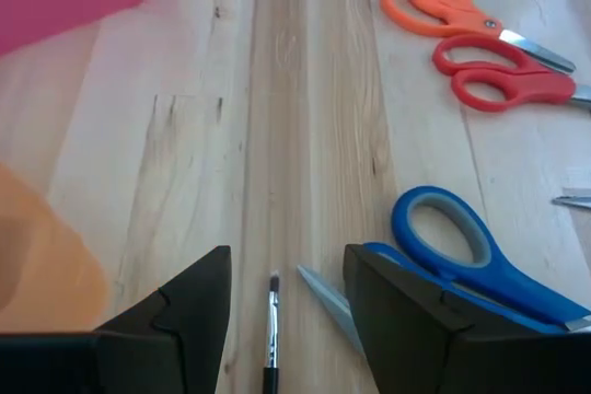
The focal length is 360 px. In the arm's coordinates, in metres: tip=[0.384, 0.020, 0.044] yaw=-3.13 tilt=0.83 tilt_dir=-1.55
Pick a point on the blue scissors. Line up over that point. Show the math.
Blue scissors: pixel (455, 257)
Spot straight below the gripper: (285, 299)
Error right in the image ≈ 0.080 m
Error up in the image ≈ 0.018 m
Image right, in the arm's axes = (cos(yaw), sin(yaw)) = (cos(-3.13), sin(-3.13)) = (-1.000, -0.012)
Image up, in the arm's axes = (-sin(yaw), cos(yaw)) = (0.012, -1.000)
Move = error right · image right + error up · image up = 0.080 · (-1.000, -0.012) + 0.018 · (0.012, -1.000) = (-0.080, -0.019) m
Goal = tip + move = (0.384, 0.020) + (-0.080, -0.019) = (0.304, 0.001) m
Distance to move = √((-0.080)² + (-0.019)²) = 0.082 m
Already lined up (within 0.02 m)? 0.082 ≥ 0.02, so no
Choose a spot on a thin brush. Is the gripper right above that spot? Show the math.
Thin brush: pixel (271, 339)
Spot straight below the gripper: (285, 299)
Error right in the image ≈ -0.006 m
Error up in the image ≈ -0.017 m
Image right, in the arm's axes = (cos(yaw), sin(yaw)) = (cos(-3.13), sin(-3.13)) = (-1.000, -0.012)
Image up, in the arm's axes = (-sin(yaw), cos(yaw)) = (0.012, -1.000)
Move = error right · image right + error up · image up = -0.006 · (-1.000, -0.012) + (-0.017) · (0.012, -1.000) = (0.006, 0.017) m
Goal = tip + move = (0.384, 0.020) + (0.006, 0.017) = (0.390, 0.037) m
Distance to move = √(0.006² + 0.017²) = 0.018 m
Lined up (within 0.02 m)? 0.018 < 0.02, so yes
